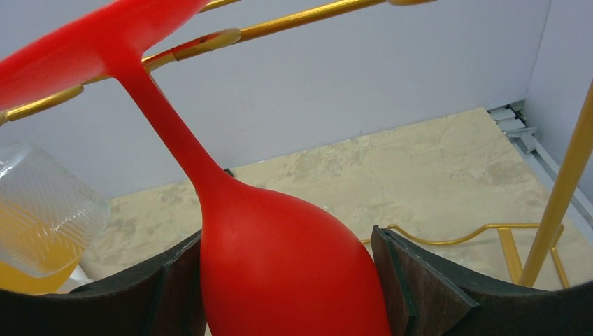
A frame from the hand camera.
Operator: Estimate the distance between the camera and the spot at pixel (x=20, y=20).
Robot: Approx. 0.416 metres
Operator: Would you say the spot at pixel (x=463, y=285) lies more than 0.039 metres from where the camera is? (Y/N)
Robot: Y
Operator: From where the camera sits, does the spot at pixel (x=528, y=165) lie nearer than the spot at pixel (x=212, y=138)? (Y/N)
Robot: Y
Operator: Now find how far the spot at pixel (x=463, y=285) is from the spot at pixel (x=20, y=20).
Robot: Approx. 0.597 metres
Operator: Of the spot at pixel (x=434, y=218) and the spot at pixel (x=233, y=245), which has the smaller depth?
Robot: The spot at pixel (x=233, y=245)
Operator: Depth of the spot at pixel (x=223, y=64) from the viewer?
Robot: Approx. 0.458 metres
